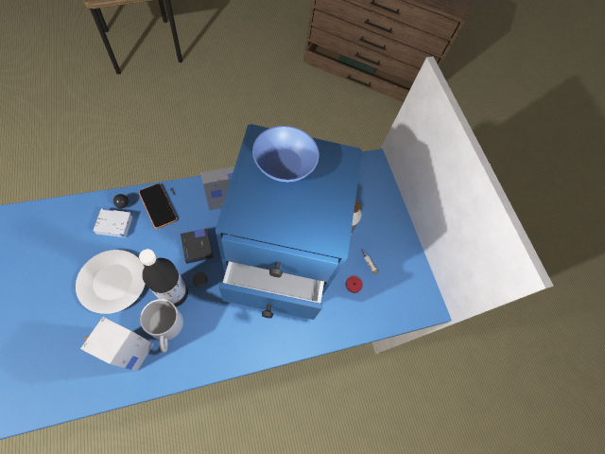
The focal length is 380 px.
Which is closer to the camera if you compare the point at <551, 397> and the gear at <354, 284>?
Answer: the gear at <354, 284>
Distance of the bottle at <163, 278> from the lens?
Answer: 33.6 inches
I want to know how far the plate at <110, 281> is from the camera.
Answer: 41.0 inches
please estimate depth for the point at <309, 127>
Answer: 92.0 inches
